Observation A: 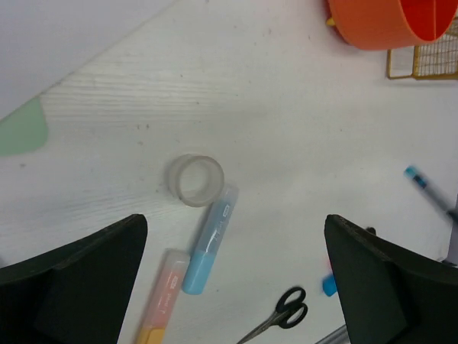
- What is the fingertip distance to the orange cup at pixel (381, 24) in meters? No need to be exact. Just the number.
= 0.28
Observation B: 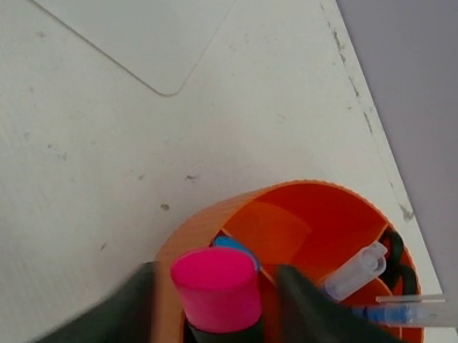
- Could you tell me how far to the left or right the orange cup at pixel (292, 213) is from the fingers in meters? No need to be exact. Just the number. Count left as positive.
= -0.05
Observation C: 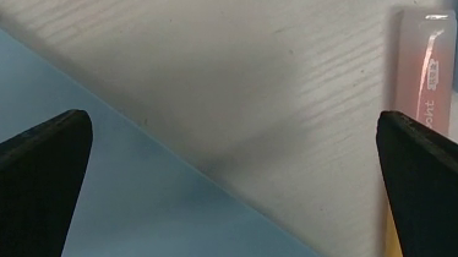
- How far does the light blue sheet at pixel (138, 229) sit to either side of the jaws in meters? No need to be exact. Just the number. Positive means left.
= 0.04
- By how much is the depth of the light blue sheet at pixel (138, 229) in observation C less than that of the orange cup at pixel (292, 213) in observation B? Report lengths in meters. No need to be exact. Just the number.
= 0.11
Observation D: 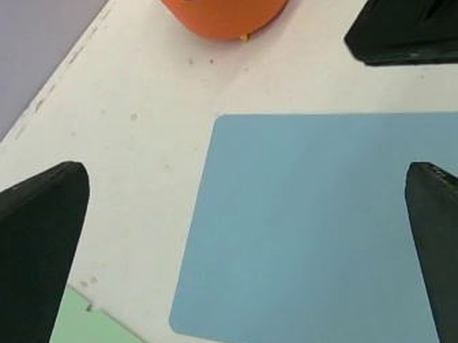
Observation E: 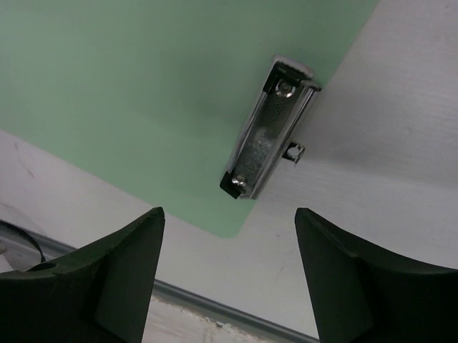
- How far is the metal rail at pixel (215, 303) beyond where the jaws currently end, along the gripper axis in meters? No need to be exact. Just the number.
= 0.02
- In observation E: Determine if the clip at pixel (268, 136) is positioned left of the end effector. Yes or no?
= no
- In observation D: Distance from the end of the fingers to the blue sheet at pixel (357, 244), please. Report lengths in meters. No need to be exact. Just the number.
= 0.33
